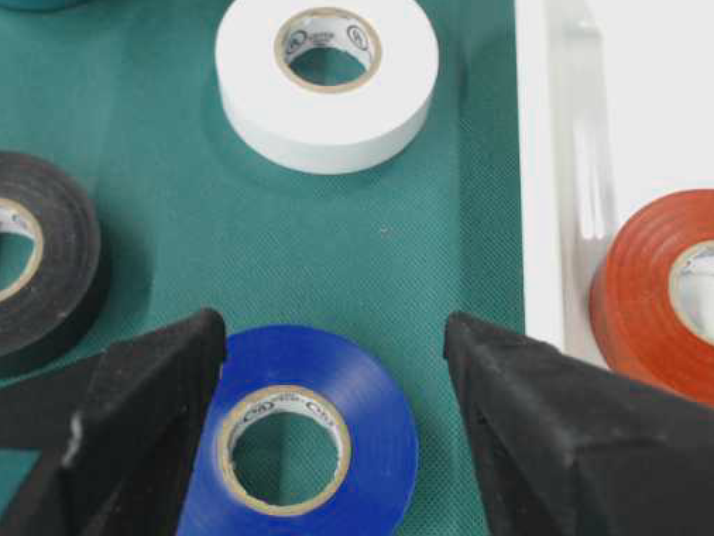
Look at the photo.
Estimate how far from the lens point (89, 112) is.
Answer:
Around 31.9 centimetres.
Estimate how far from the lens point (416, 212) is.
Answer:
Around 30.8 centimetres.
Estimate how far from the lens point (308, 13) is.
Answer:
Around 31.7 centimetres.
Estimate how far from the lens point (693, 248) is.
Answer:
Around 28.4 centimetres.
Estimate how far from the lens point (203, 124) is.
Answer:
Around 31.9 centimetres.
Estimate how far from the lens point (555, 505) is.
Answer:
Around 10.2 centimetres.
